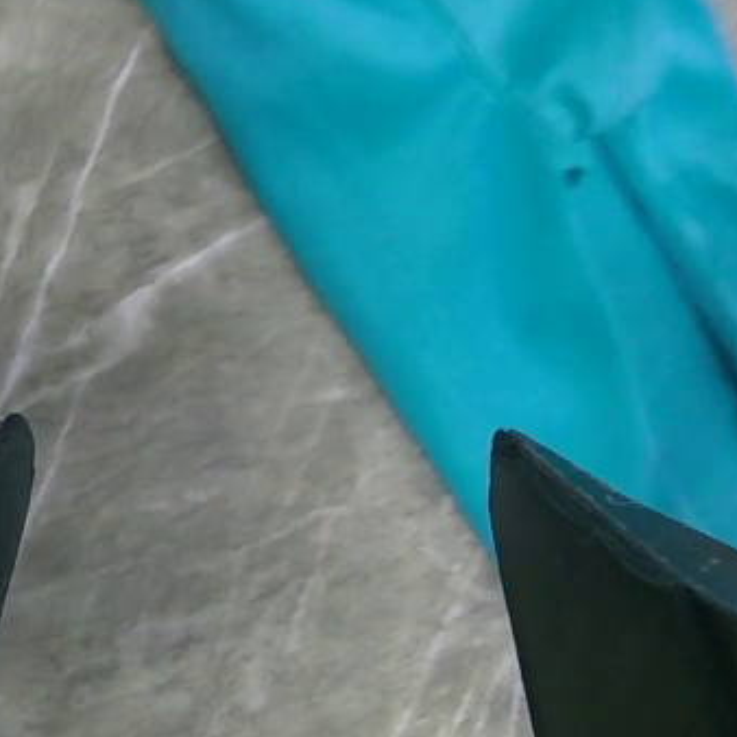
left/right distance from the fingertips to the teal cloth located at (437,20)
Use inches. Right: 2.0 in.
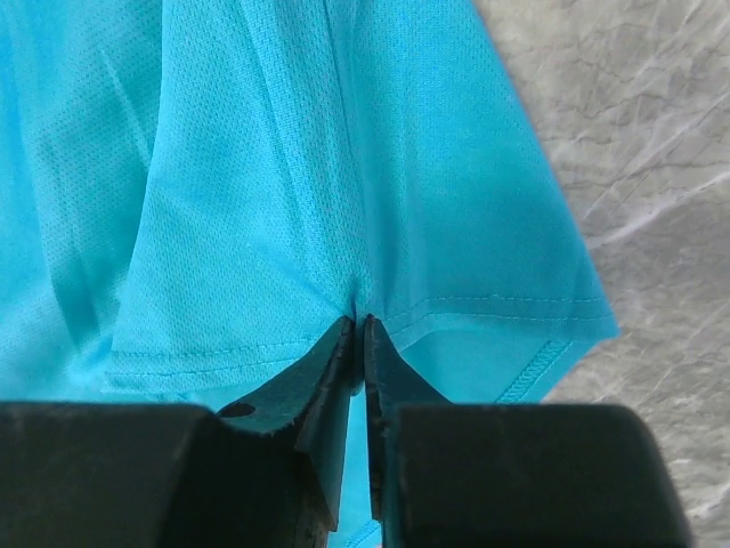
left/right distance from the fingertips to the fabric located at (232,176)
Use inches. Left: 1.7 in.
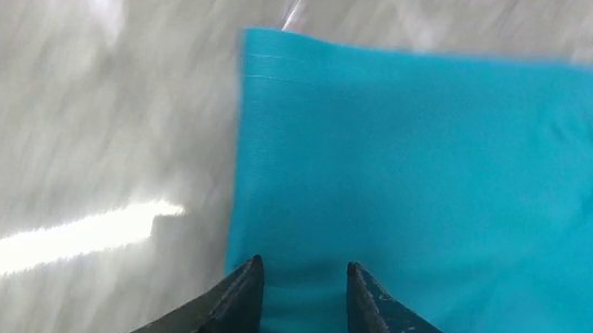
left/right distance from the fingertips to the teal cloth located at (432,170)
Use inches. Right: 1.9 in.
